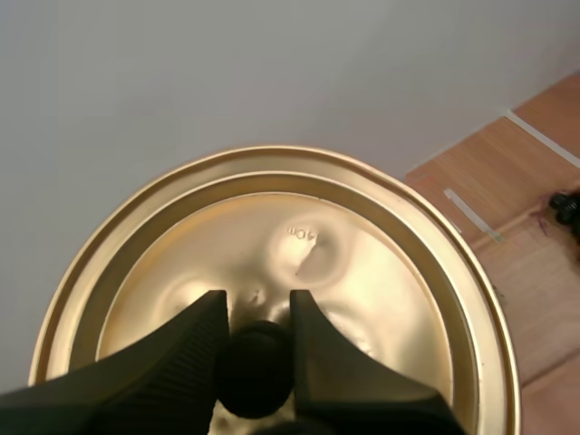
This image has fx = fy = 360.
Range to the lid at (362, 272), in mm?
Approx. 136 millimetres
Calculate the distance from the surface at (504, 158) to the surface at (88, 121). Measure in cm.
Approx. 52.8 centimetres
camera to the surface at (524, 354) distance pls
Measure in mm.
Approx. 384 millimetres
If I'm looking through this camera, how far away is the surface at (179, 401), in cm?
Approx. 8.1 centimetres
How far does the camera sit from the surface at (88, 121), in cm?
Approx. 25.2 centimetres
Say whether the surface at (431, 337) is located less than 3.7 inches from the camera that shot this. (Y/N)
N
